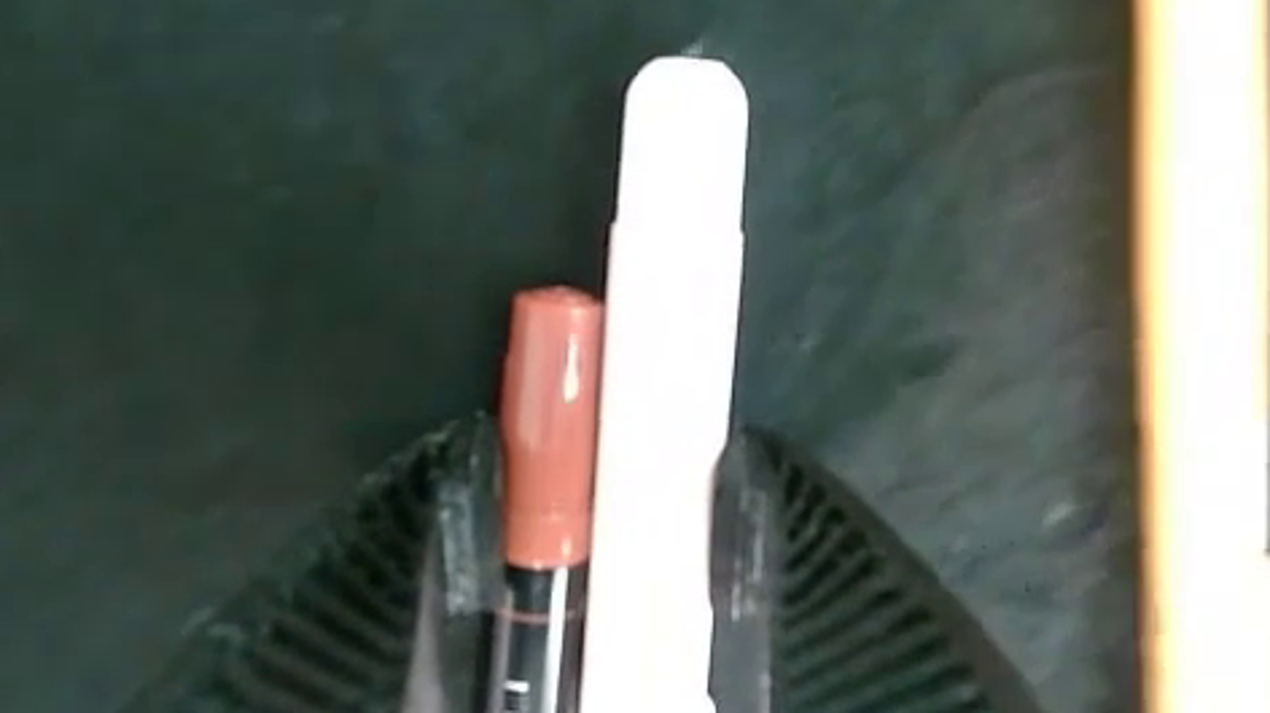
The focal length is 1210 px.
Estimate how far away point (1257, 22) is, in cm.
13.0
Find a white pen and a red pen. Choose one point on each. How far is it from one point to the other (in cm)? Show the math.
White pen: pixel (671, 267), depth ~ 12.5 cm
Red pen: pixel (547, 426), depth ~ 12.2 cm
Gap in the image plane ~ 2.0 cm
Depth gap = 12.5 - 12.2 = 0.3 cm
Distance = sqrt(gap in the image plane**2 + depth gap**2) = sqrt(2.0**2 + 0.3**2) = 2.0 cm
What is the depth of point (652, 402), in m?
0.122
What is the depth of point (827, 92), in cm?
12.9
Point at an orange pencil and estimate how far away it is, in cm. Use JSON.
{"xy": [1201, 130], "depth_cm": 12.8}
